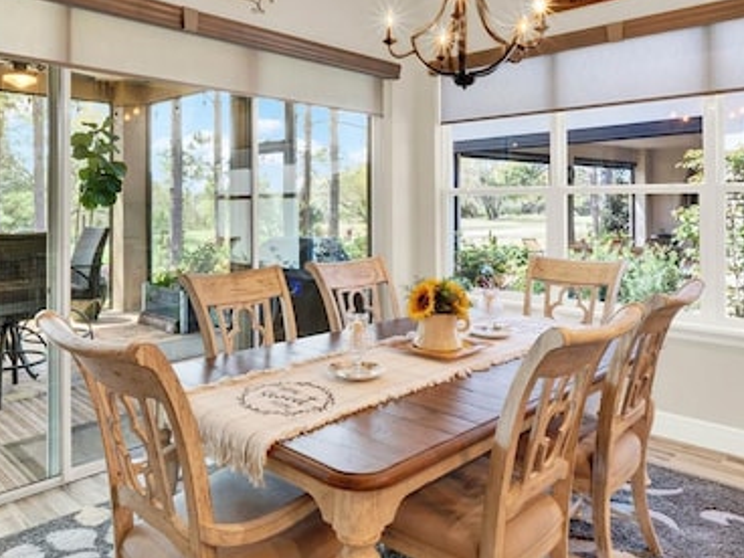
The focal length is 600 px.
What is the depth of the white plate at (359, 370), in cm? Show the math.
Endpoints: (329, 370), (383, 372)
Real size ≈ 17.2 cm
Size in pixels = √((383 − 329)² + (372 − 370)²) = 54 px
Depth = focal length × real size / size in pixels = 600 × 17.2 / 54 = 191.1 cm
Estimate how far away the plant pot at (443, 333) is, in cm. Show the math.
Endpoints: (414, 336), (464, 336)
Real size ≈ 18.6 cm
Size in pixels = 464 − 414 = 50 px
Depth = focal length × real size / size in pixels = 600 × 18.6 / 50 = 223.2 cm
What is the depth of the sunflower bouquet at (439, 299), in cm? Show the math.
Endpoints: (407, 300), (470, 299)
Real size ≈ 22.6 cm
Size in pixels = √((470 − 407)² + (300 − 299)²) = 63 px
Depth = focal length × real size / size in pixels = 600 × 22.6 / 63 = 215.2 cm
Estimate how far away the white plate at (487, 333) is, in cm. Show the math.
Endpoints: (468, 332), (510, 334)
Real size ≈ 17.6 cm
Size in pixels = √((510 − 468)² + (334 − 332)²) = 42 px
Depth = focal length × real size / size in pixels = 600 × 17.6 / 42 = 251.4 cm
